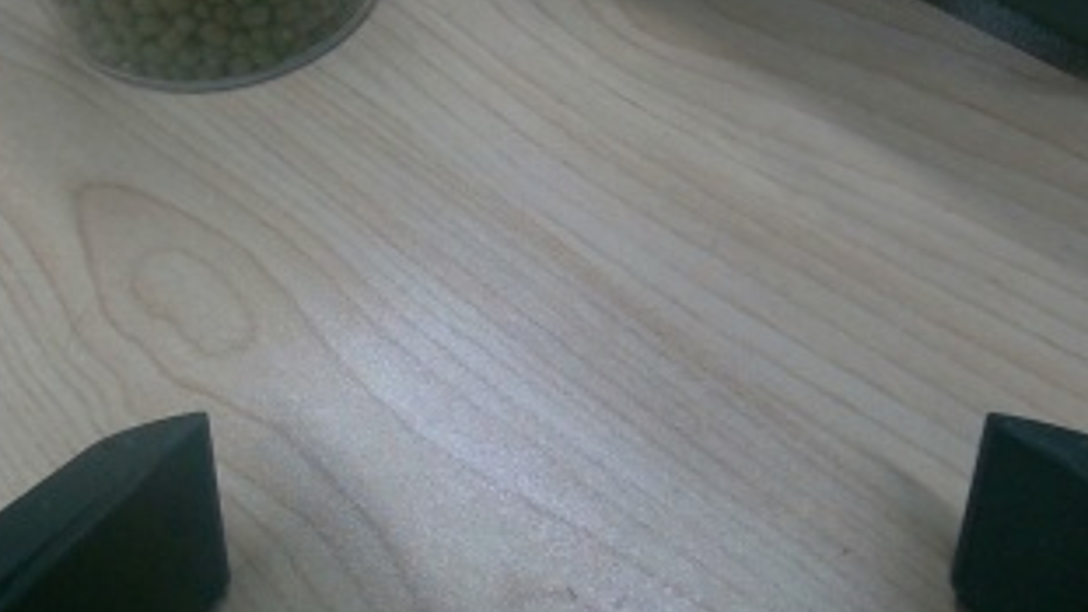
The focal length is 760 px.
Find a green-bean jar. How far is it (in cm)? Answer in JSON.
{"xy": [180, 29], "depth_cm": 10.8}
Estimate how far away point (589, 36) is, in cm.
12.1
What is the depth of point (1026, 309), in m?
0.098
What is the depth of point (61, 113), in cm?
11.4
